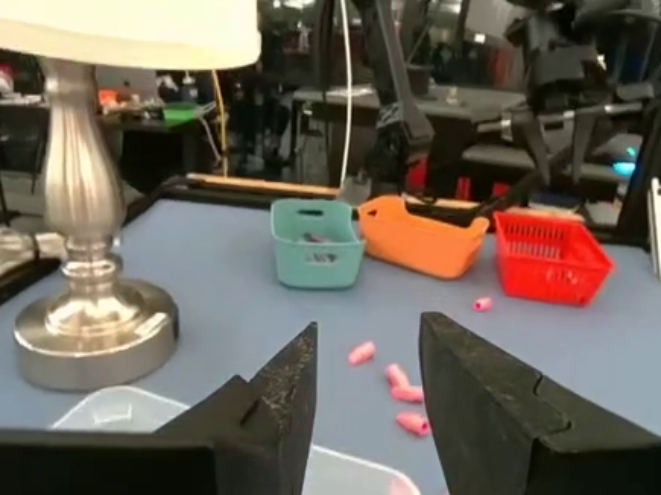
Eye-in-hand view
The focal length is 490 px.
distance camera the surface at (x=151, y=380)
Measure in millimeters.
384 mm
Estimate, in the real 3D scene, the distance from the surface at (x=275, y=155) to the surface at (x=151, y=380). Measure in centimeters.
317.3 cm
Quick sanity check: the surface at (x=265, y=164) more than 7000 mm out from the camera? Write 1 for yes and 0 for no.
0
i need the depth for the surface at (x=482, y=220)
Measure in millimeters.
633 mm
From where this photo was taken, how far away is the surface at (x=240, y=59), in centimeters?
32.0 cm
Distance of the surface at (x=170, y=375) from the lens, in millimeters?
392 mm
